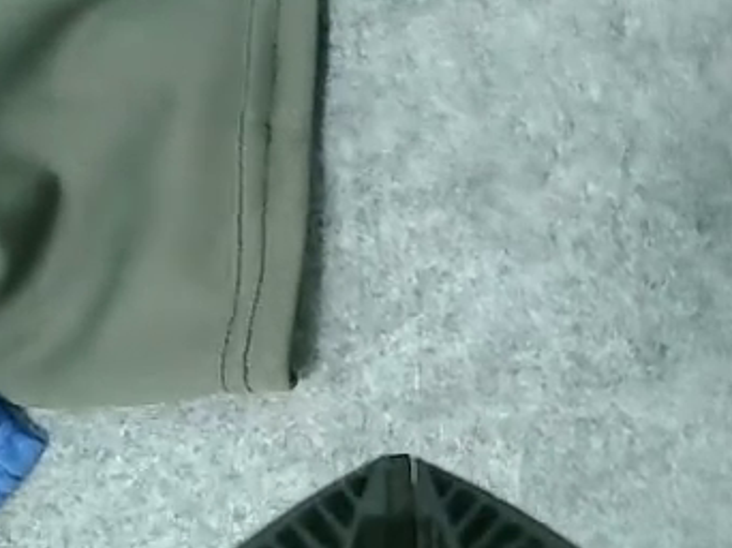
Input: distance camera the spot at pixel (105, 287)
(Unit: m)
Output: ~0.286 m
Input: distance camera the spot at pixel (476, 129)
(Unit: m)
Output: ~0.261 m
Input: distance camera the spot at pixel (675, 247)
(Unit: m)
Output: ~0.242 m
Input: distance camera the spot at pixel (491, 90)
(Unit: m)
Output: ~0.261 m
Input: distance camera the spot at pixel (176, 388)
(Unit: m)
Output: ~0.274 m
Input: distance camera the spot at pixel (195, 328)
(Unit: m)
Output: ~0.272 m
